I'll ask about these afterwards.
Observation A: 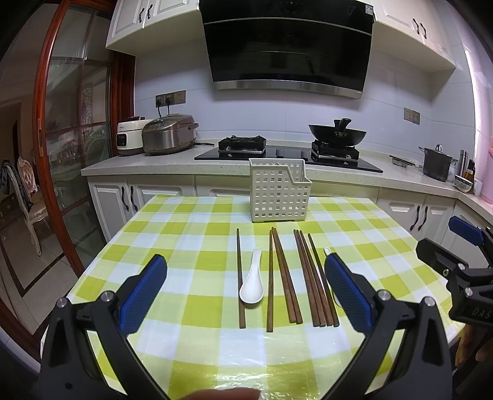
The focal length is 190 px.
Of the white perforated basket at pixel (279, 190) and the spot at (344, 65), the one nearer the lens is the white perforated basket at pixel (279, 190).
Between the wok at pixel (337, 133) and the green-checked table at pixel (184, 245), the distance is 0.739 m.
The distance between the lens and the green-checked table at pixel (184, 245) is 0.386 m.
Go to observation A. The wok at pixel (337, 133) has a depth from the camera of 0.720 m.
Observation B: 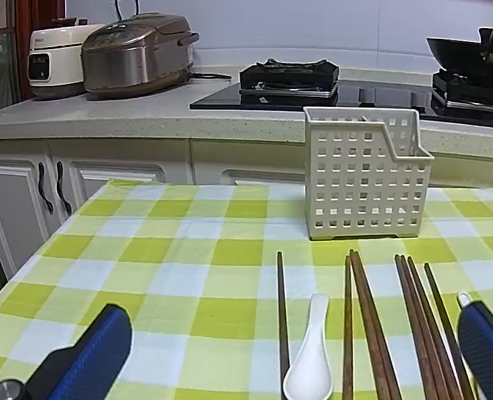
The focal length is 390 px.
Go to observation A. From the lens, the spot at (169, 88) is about 1.109 m away.
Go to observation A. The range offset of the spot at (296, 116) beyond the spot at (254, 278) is 0.790 m.
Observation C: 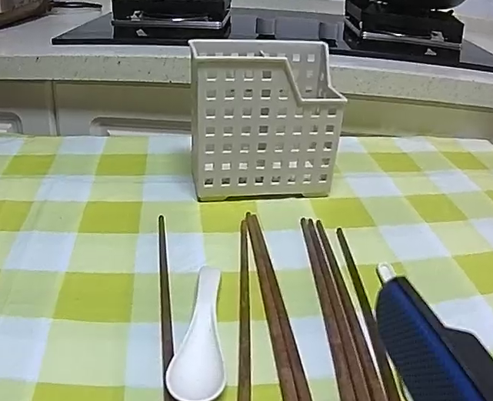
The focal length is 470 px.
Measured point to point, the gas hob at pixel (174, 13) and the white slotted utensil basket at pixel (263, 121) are 0.483 m apart.
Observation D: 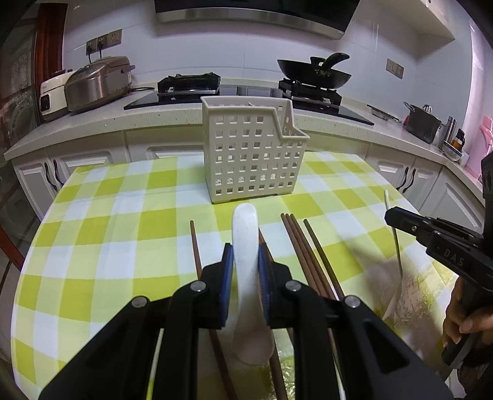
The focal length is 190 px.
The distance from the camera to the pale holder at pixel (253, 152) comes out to 0.255 m.
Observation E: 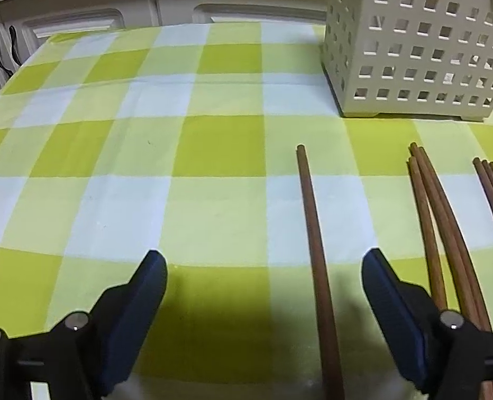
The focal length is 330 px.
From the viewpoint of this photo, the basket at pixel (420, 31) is 0.162 m away.
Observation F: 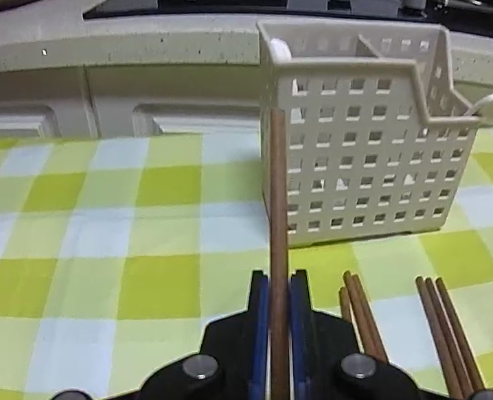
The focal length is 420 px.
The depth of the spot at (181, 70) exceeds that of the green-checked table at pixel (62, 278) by 0.193 m.
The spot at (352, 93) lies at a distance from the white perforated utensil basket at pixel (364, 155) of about 0.047 m.
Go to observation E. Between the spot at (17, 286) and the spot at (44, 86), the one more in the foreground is the spot at (17, 286).
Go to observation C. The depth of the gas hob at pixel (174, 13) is 0.818 m.
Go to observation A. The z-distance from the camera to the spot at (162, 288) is 0.270 m.
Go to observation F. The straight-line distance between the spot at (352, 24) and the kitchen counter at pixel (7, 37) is 0.470 m.
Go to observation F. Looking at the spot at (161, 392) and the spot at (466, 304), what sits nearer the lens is the spot at (161, 392).
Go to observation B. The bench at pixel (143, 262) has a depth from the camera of 0.444 m.
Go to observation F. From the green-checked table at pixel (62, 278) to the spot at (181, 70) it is 0.293 m.
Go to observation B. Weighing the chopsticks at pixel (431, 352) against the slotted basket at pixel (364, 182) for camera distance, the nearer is the chopsticks.
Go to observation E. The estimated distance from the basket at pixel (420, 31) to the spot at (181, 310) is 0.209 m.
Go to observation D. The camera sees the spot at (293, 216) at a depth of 0.285 m.
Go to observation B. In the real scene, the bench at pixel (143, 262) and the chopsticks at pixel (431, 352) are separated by 0.319 m, point to point.
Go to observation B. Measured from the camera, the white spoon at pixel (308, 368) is 0.272 m away.
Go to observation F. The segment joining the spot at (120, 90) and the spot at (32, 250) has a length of 0.273 m.
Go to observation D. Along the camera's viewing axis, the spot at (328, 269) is 0.214 m out.
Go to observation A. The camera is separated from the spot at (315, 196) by 0.636 m.
